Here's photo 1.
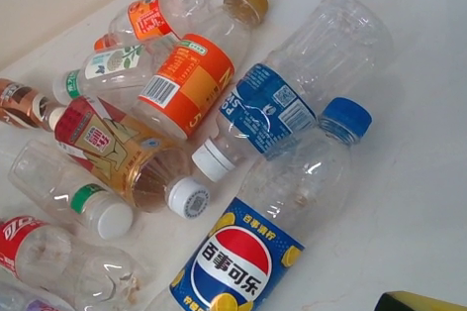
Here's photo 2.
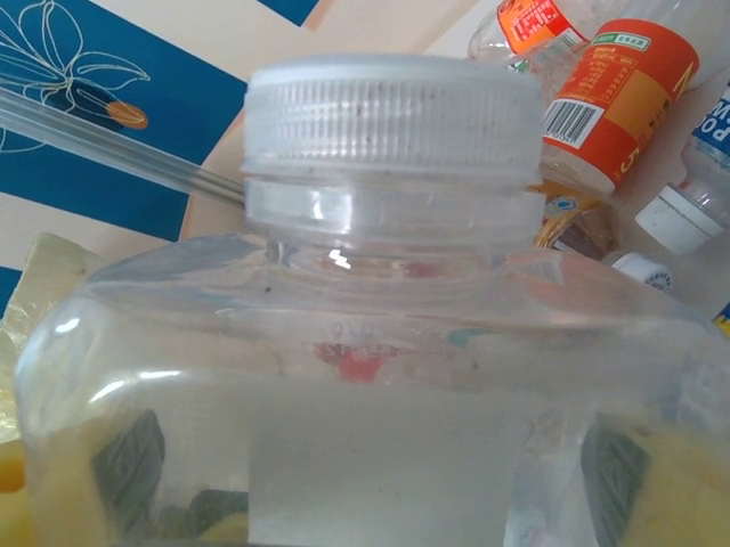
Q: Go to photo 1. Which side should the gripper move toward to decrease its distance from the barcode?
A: left
